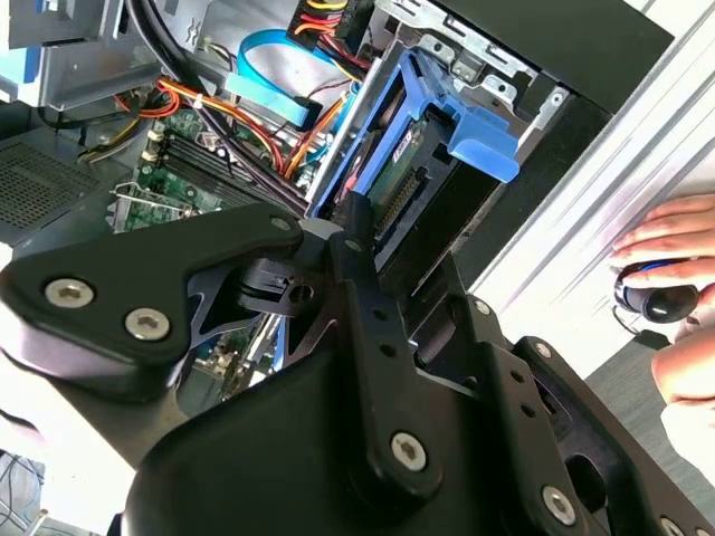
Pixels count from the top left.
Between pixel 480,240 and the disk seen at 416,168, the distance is 0.12 m.
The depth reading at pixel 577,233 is 0.41 m.
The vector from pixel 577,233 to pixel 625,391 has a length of 1.48 m.
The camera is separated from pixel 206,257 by 0.09 m.
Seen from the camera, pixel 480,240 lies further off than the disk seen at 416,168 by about 0.11 m.
